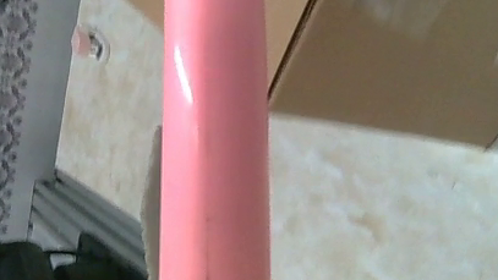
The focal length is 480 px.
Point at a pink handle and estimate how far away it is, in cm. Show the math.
Location: (213, 103)
Endpoints: (163, 127), (267, 127)
Size in the image = 267 - 163 = 104 px
Actual size: about 1.2 cm
Depth = focal length * actual size / size in the image = 480 * 1.2 / 104 = 5.5 cm
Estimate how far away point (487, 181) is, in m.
0.245
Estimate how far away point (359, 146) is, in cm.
30.8
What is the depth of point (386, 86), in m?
0.171
